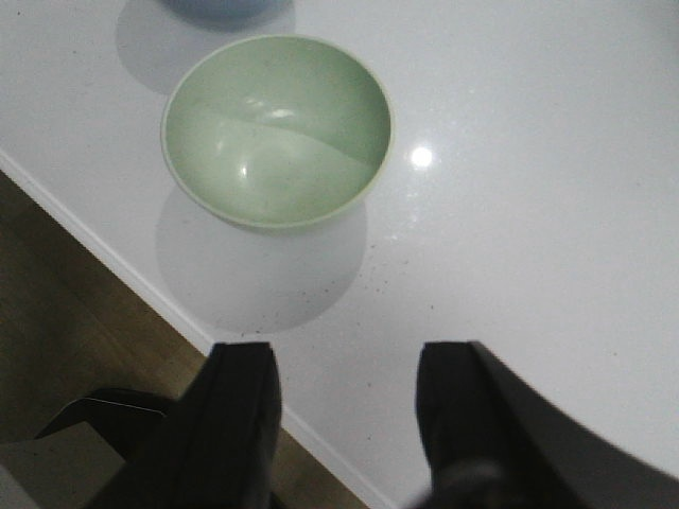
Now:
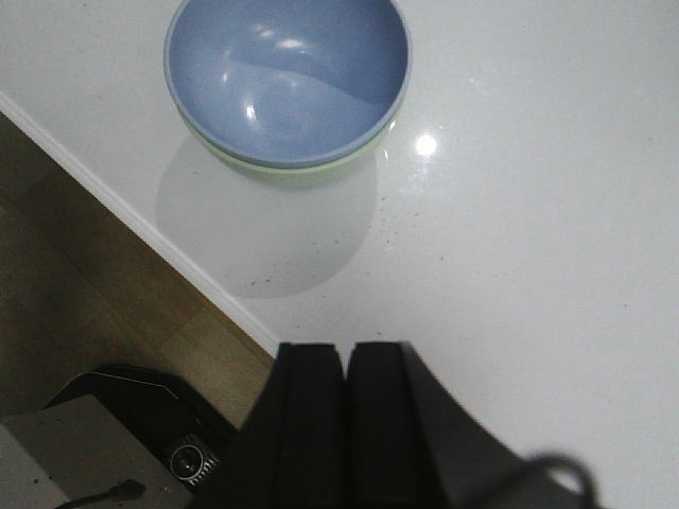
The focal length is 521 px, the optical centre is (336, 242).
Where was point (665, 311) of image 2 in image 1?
[653, 360]
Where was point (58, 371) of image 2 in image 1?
[53, 396]
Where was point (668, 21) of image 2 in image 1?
[654, 64]
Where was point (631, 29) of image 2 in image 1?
[617, 72]
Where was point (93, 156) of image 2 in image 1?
[85, 206]
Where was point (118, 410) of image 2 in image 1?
[112, 437]
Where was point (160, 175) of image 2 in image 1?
[151, 225]
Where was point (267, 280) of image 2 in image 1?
[258, 331]
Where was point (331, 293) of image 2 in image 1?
[321, 344]
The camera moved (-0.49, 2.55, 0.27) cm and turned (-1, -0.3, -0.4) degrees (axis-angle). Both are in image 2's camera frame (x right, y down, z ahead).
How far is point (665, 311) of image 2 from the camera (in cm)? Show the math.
Same point in image 1: (653, 360)
Lens distortion: small
With the camera's turn undone = (653, 360) rotated by (1, 0.3, 0.4) degrees = (655, 353)
Shift in y = 353 - 311 = 42 px
Pixels from centre = 353 - 242 = 111 px
Depth = (focal length · move down - pixels from centre · move ahead) / shift = (521 · 2.55 - 111 · 0.27) / 42 = (1328.55 - 29.97) / 42 = 1298.58 / 42 = 30.9 cm
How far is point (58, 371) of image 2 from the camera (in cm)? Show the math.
Same point in image 1: (53, 396)
Lens distortion: small
With the camera's turn undone = (53, 396) rotated by (1, 0.3, 0.4) degrees = (57, 384)
Shift in y = 384 - 371 = 13 px
Pixels from centre = 384 - 242 = 142 px
Depth = (focal length · move down - pixels from centre · move ahead) / shift = (521 · 2.55 - 142 · 0.27) / 13 = (1328.55 - 38.34) / 13 = 1290.21 / 13 = 99.2 cm
